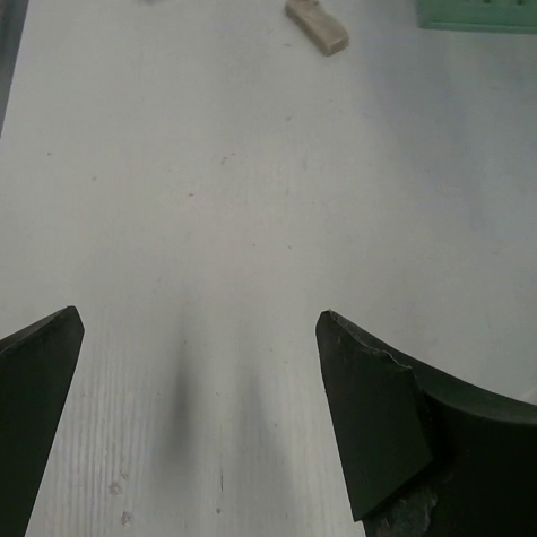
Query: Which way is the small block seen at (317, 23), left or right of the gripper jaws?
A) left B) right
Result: B) right
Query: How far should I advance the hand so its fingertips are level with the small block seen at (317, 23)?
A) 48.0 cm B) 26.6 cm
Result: B) 26.6 cm
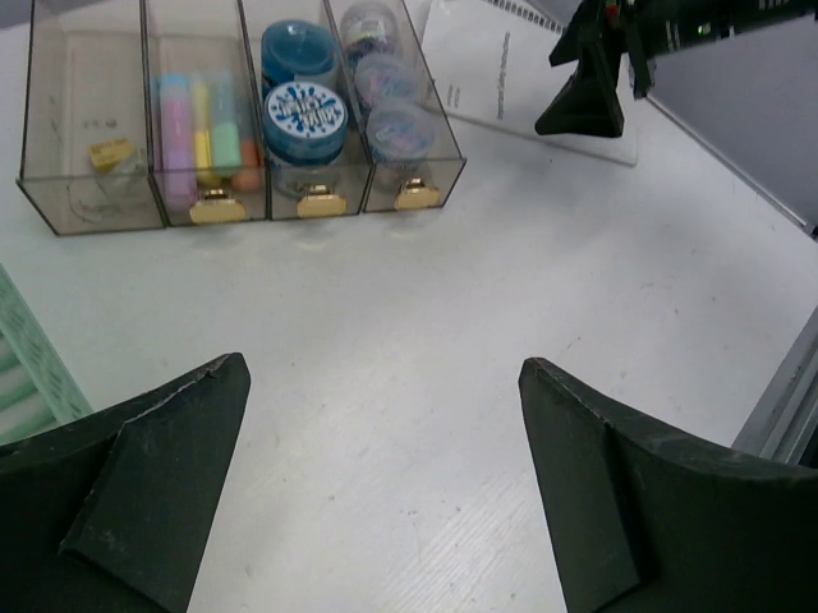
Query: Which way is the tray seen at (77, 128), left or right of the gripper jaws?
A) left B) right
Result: A) left
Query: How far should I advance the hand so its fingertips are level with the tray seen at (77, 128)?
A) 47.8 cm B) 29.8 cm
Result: B) 29.8 cm
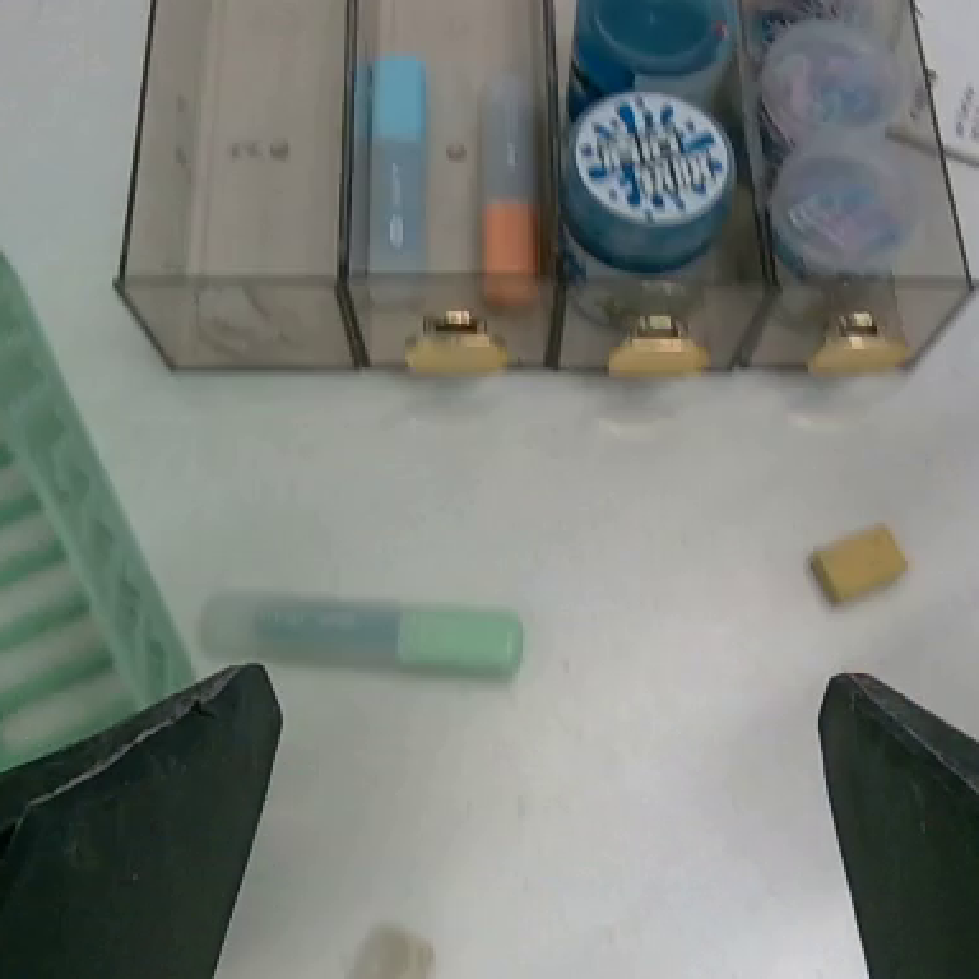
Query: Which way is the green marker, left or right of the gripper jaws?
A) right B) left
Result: B) left
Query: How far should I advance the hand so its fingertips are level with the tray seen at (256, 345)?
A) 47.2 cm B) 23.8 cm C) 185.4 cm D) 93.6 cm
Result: B) 23.8 cm
